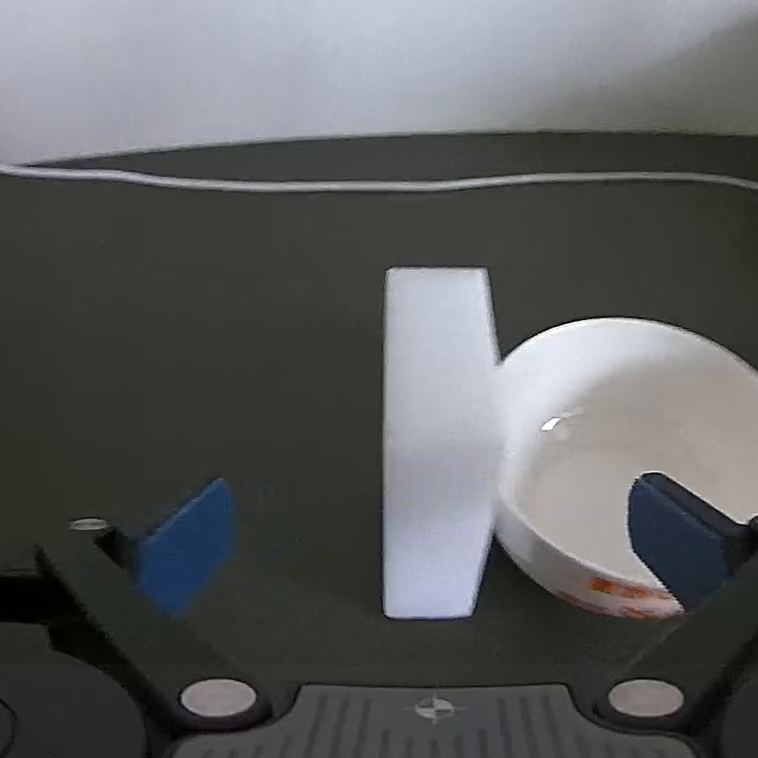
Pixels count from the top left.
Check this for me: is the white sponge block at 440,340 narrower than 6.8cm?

yep

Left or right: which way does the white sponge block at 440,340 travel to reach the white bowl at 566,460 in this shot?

right

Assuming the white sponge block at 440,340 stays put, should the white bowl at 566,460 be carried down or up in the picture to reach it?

up

